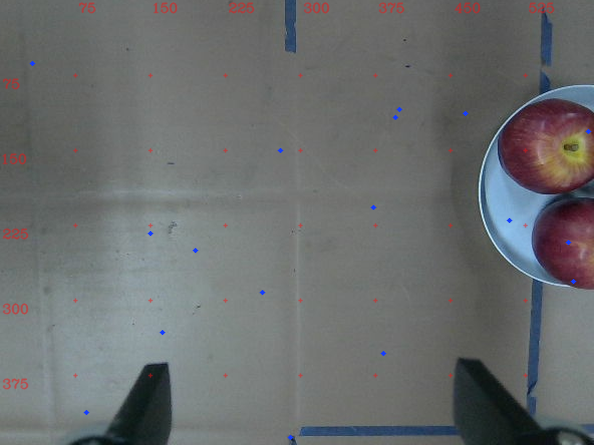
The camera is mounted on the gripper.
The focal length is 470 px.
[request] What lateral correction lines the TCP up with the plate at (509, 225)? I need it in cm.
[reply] 20.1 centimeters to the right
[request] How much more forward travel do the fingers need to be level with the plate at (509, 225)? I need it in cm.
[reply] ~27.3 centimeters
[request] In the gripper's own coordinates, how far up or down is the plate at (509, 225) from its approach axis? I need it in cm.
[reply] 1.2 centimeters up
